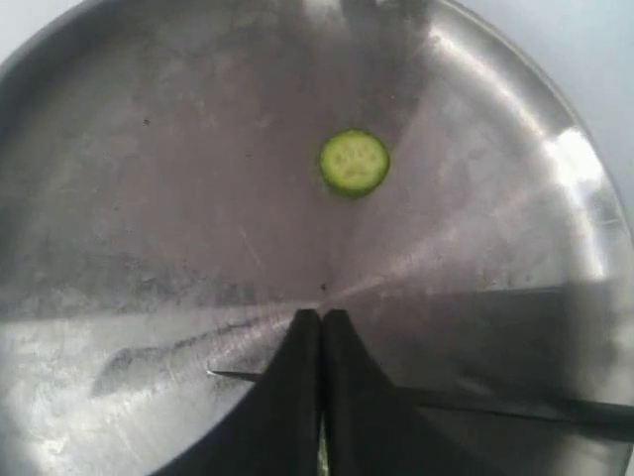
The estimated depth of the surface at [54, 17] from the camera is 17.7 cm.
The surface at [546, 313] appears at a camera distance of 20.3 cm.
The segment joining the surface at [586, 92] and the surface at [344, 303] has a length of 15.3 cm.
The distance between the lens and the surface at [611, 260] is 20.7 cm.
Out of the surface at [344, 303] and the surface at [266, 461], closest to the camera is the surface at [266, 461].
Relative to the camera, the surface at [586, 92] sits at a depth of 22.9 cm.
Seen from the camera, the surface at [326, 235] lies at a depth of 18.7 cm.
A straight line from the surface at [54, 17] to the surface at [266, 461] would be 17.8 cm long.
